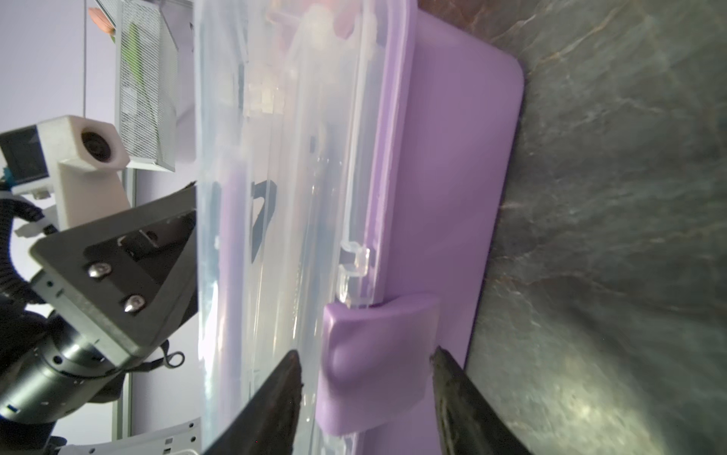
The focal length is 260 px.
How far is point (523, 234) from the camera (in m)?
0.113
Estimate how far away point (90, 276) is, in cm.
10.9
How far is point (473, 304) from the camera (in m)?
0.130
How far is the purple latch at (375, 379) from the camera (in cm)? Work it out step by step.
True size ≈ 4.5 cm
Edge pixels: (372, 428), (382, 304)
Size in the image = √((382 - 372)² + (428 - 304)²) = 124 px
Distance = focal length × true size / size in the image = 260 × 4.5 / 124 = 9.4 cm
